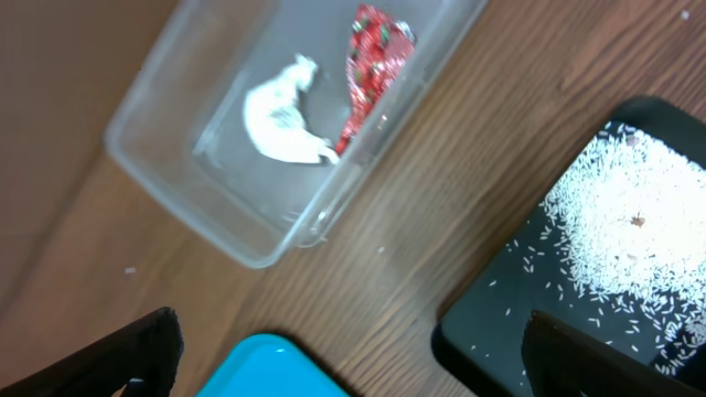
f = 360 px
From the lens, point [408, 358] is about 34 cm away.
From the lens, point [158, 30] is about 39 cm away.
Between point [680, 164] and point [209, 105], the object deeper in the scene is point [209, 105].
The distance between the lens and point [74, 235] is 43 cm.
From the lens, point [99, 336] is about 42 cm away.
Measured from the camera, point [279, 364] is 37 cm away.
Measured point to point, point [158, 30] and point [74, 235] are 27 cm apart.
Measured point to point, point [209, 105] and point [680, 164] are 44 cm apart.
